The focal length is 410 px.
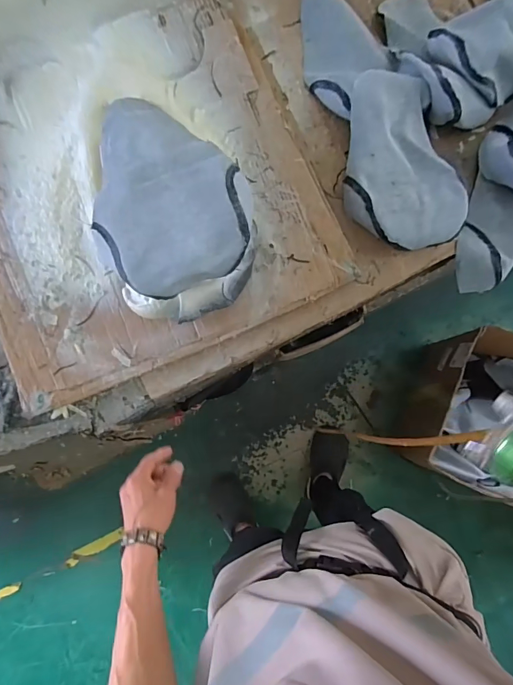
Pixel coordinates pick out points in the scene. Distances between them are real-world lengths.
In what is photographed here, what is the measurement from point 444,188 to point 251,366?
2.425 feet

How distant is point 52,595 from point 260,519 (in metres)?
0.788

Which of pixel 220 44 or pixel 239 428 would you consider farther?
pixel 239 428

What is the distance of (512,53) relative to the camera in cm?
73.5

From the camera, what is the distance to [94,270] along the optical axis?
699mm

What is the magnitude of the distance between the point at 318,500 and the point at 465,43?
1128mm

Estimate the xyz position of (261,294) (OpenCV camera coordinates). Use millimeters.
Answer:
(7, -75, 692)

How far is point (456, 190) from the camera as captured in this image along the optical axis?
719 millimetres

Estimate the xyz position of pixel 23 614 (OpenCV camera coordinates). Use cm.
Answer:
(-81.6, 95.4, 131.5)

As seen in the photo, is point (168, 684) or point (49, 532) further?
point (49, 532)

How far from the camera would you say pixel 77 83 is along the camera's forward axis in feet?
2.429

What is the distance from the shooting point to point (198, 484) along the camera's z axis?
4.464 feet

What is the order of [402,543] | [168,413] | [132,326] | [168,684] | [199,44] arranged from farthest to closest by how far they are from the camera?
[168,413] → [199,44] → [132,326] → [402,543] → [168,684]

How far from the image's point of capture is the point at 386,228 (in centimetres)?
67.8

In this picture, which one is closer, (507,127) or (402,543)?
(402,543)

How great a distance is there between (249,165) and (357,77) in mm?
222

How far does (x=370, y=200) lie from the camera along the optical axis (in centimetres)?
67.8

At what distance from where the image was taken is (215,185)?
0.561m

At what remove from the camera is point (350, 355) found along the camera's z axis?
146.1cm

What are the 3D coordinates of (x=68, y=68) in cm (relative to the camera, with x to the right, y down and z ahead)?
(-31.9, -45.7, 74.7)

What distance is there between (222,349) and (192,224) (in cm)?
23.2

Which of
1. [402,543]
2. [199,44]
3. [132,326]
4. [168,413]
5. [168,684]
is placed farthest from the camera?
[168,413]

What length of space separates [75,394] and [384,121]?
67.9 centimetres
